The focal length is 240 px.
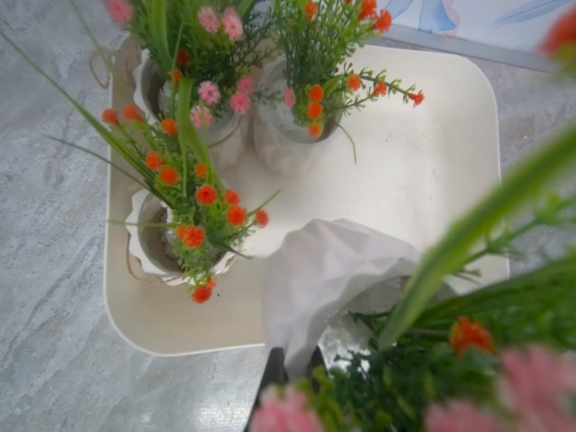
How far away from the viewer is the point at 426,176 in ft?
1.036

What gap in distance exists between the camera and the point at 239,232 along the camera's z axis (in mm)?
137

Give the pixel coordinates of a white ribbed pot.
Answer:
(328, 262)

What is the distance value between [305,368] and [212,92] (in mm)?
128

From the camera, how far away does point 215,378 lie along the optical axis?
0.844 feet

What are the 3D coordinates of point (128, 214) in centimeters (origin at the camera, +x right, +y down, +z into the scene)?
(-12.7, -0.1, 19.7)

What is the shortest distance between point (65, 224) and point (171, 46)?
0.711 feet

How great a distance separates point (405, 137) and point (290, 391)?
1.065 ft

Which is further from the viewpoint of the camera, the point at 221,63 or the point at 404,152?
the point at 404,152

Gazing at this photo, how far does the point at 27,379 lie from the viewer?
23.1 centimetres

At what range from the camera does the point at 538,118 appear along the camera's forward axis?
35.7cm

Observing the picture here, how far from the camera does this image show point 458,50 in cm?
34.6

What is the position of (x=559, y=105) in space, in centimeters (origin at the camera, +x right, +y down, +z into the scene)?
(42.3, -16.2, 36.6)

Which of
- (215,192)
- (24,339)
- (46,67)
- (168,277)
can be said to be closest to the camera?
(215,192)

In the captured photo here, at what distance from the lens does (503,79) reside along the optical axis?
0.353m

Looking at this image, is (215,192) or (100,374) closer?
(215,192)

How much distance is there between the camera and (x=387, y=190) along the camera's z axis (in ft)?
1.000

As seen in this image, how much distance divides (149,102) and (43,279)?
19.7 cm
